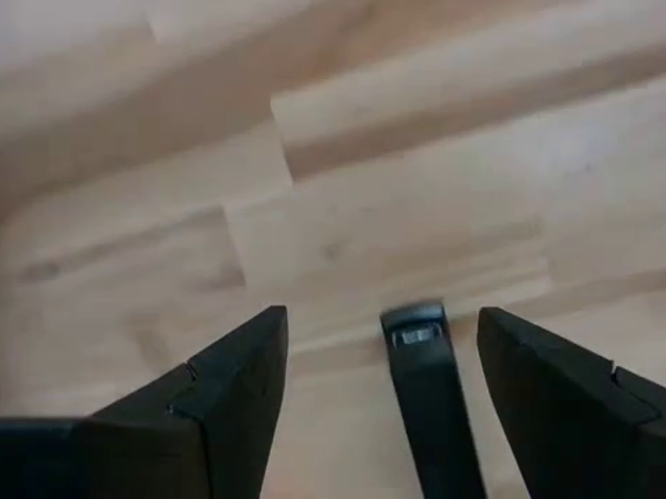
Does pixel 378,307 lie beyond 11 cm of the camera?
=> Yes
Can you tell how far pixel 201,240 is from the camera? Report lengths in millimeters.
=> 243 mm.
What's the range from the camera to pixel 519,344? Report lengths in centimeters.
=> About 8.2 cm from the camera.
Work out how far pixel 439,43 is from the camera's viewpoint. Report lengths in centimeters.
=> Somewhere near 21.5 cm.
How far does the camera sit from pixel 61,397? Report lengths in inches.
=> I'd say 10.6 in.
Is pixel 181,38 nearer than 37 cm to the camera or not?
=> Yes
